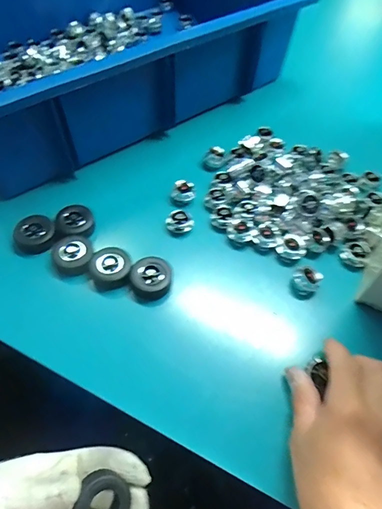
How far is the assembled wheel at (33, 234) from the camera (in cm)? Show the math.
Edge pixels: (12, 234), (55, 234)
Real size ≈ 4.1 cm
Size in pixels = 55 - 12 = 43 px
Focal length ≈ 360 px
Distance = focal length × real size / size in pixels = 360 × 4.1 / 43 = 34.3 cm
